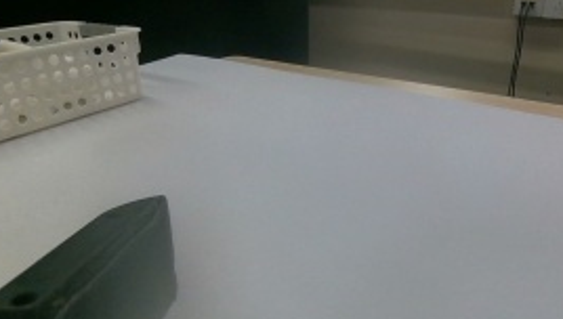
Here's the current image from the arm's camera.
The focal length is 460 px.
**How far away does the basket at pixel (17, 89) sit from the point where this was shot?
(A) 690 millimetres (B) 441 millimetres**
B

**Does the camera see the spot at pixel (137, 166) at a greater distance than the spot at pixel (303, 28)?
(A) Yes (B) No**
B

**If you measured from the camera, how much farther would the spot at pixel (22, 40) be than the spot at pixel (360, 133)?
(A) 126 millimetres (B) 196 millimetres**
B

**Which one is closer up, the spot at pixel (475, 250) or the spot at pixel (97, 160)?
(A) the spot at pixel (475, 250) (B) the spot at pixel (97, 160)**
A

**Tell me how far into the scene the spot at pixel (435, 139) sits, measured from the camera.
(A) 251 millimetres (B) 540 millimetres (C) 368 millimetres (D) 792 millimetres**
C

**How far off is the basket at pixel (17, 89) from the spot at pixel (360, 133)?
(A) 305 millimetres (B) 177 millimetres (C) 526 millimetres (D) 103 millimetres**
A

